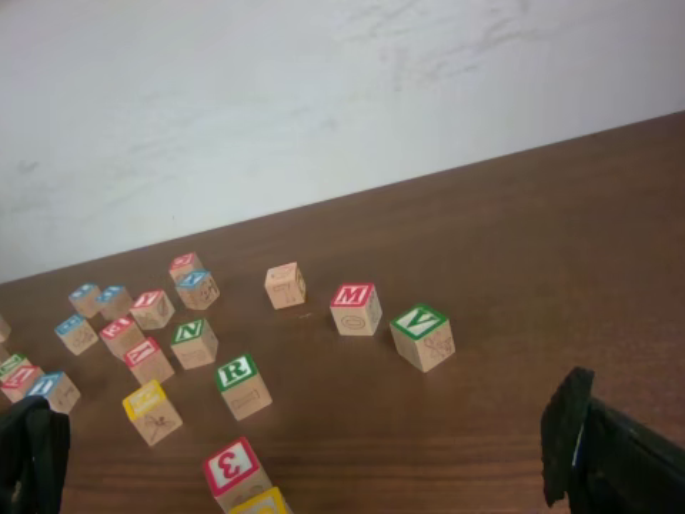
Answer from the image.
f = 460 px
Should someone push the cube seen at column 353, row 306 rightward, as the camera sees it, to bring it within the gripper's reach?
no

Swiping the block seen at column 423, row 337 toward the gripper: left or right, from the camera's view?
left

